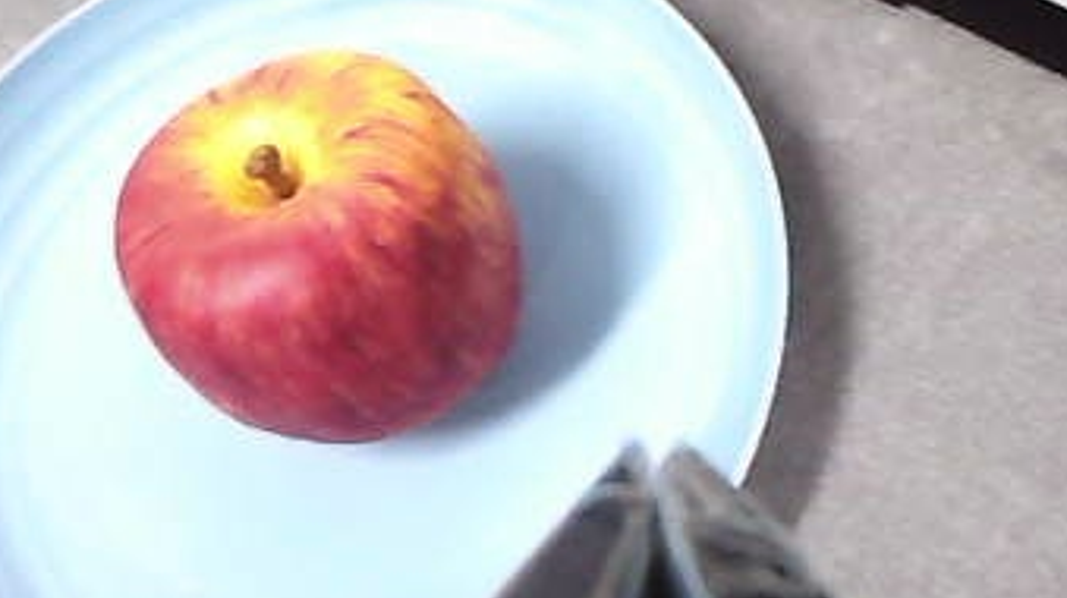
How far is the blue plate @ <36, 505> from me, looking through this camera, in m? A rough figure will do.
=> I'd say 0.30m.
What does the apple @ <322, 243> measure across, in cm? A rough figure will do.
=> About 7cm, judging by the image.
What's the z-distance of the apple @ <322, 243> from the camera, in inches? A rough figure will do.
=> Roughly 10in from the viewpoint.
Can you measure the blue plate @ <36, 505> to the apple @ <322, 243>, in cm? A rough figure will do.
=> Roughly 11cm in a straight line.
